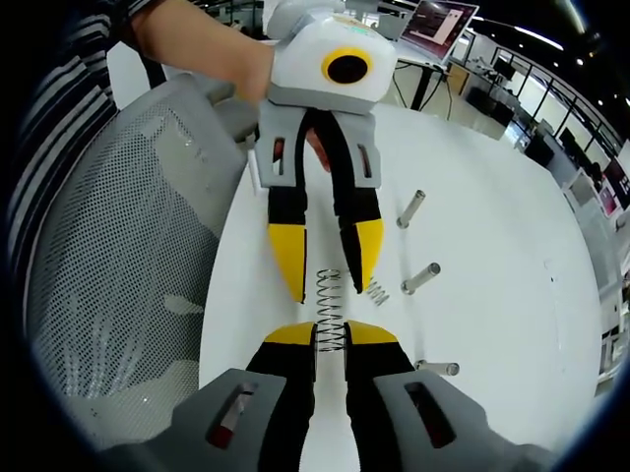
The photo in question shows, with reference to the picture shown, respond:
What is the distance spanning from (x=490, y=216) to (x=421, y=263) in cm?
19.6

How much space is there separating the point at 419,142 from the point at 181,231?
43.6 cm

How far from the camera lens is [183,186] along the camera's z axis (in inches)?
7.58

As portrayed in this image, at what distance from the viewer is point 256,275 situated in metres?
0.201

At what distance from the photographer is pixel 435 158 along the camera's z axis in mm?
341

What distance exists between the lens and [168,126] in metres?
0.160

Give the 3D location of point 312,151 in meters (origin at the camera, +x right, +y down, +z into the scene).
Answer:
(-0.018, -0.127, 0.312)

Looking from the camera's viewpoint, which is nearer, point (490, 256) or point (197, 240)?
point (197, 240)

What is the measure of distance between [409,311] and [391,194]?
159 millimetres

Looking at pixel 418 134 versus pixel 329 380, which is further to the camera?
pixel 418 134

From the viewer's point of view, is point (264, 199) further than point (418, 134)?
No

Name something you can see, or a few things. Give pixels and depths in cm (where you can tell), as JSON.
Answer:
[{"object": "grey mesh chair", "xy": [118, 215]}, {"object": "pin", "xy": [420, 277], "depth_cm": 17.2}]

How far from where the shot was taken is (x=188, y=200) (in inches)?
7.91

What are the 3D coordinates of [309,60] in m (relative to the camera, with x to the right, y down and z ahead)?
(-0.008, -0.090, 0.082)

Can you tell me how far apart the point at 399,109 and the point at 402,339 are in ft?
1.694

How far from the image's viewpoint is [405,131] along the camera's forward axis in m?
0.383

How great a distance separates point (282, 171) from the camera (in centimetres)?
11.9

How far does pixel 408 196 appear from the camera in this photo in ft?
0.911
